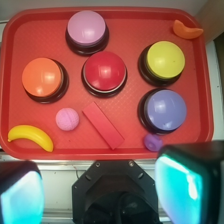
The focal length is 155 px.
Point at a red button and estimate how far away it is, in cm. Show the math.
Position in the image: (104, 73)
Edge pixels: (82, 73), (126, 73)
Apparent span = 126 - 82 = 44 px
Physical span ≈ 8.0 cm
Distance from the camera = focal length * physical span / apparent span = 155 * 8.0 / 44 = 28.2 cm
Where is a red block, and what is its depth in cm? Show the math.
Position in the image: (102, 125)
Edge pixels: (87, 106), (119, 145)
Apparent span = sqrt((119 - 87)^2 + (145 - 106)^2) = 50 px
Physical span ≈ 9.3 cm
Distance from the camera = focal length * physical span / apparent span = 155 * 9.3 / 50 = 28.8 cm
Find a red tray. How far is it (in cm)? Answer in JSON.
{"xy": [11, 56], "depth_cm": 30.5}
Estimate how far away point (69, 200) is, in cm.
28.5
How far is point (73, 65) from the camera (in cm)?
30.5
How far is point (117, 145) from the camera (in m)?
0.281
